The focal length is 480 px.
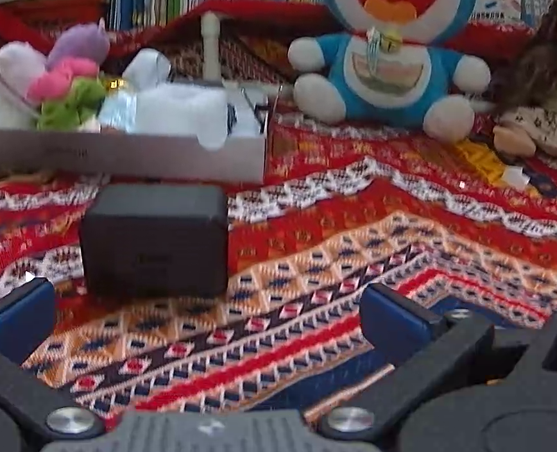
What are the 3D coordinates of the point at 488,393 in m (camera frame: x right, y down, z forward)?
(0.032, 0.025, 0.064)

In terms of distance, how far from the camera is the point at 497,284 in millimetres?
239

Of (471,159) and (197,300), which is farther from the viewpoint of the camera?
(471,159)

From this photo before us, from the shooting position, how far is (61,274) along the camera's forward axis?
22.1cm

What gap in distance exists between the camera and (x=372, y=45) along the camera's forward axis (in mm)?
468

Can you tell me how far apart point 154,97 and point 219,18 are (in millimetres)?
286

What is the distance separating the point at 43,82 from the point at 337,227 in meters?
0.26

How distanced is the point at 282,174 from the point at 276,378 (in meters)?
0.21

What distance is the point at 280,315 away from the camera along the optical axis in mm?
211

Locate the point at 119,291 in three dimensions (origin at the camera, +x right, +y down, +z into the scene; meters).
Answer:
(-0.073, 0.032, 0.213)

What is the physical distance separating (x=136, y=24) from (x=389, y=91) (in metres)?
0.35

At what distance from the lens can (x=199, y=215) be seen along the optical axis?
20.6cm

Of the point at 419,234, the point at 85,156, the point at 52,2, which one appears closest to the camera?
the point at 419,234

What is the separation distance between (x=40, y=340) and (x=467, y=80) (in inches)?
18.84

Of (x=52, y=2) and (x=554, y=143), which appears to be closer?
(x=554, y=143)

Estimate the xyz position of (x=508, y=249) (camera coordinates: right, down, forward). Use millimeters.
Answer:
(146, 18, 279)

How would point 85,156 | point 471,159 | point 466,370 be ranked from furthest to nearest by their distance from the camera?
point 471,159
point 85,156
point 466,370

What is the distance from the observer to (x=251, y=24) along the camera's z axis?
1.914ft

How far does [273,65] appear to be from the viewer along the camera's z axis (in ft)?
2.02

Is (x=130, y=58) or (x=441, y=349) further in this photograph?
(x=130, y=58)

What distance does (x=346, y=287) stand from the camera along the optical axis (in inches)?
9.20

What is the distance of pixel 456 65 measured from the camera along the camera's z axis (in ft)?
1.54

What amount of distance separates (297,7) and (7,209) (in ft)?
1.43
